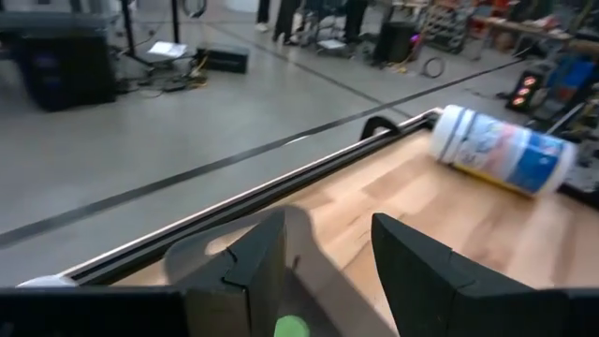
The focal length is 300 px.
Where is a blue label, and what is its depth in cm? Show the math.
Location: (539, 159)
Opposite edges: (522, 189), (550, 136)
Apparent span = sqrt((550 - 522)^2 + (189 - 136)^2) = 60 px
Physical span: about 9.7 cm
Depth = focal length * physical span / apparent span = 300 * 9.7 / 60 = 48.5 cm
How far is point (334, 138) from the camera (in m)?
2.381
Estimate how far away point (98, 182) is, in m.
1.595
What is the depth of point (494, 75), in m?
4.753
